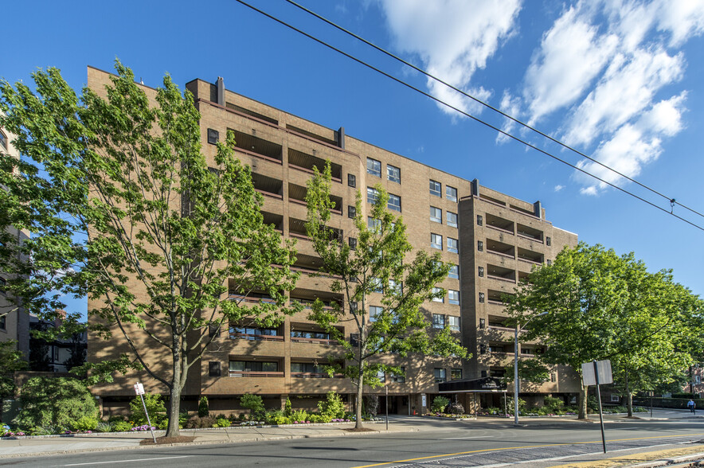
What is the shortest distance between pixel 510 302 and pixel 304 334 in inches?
810

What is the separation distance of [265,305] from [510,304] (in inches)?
1204

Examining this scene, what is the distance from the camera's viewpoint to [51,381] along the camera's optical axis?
24.5 metres

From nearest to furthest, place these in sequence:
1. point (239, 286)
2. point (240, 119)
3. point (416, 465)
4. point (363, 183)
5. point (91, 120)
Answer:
point (416, 465), point (91, 120), point (239, 286), point (240, 119), point (363, 183)

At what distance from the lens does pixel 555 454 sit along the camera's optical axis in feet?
52.5

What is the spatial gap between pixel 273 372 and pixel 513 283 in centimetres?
3065

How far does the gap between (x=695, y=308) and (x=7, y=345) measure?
53710 millimetres

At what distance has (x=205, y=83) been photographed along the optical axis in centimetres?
3622

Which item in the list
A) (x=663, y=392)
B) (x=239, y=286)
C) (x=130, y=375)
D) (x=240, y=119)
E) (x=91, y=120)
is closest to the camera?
(x=91, y=120)

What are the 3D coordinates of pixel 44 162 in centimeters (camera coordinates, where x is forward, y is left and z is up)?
(1925, 1254, 290)

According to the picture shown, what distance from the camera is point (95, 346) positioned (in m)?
28.0

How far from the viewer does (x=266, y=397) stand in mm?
35500

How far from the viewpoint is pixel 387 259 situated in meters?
29.7

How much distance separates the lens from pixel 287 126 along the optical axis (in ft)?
136

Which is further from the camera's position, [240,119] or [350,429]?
[240,119]

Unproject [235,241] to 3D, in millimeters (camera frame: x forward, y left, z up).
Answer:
(22969, 5670, -368)

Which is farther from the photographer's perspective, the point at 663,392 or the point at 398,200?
the point at 663,392

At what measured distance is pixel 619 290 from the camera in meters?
37.2

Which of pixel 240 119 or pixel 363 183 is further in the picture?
pixel 363 183

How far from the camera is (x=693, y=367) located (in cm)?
6656

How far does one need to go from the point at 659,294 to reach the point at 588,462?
31.9 m

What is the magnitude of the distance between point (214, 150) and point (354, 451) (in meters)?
24.0

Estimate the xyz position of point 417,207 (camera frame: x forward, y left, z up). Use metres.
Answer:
(47.53, -6.61, 2.68)
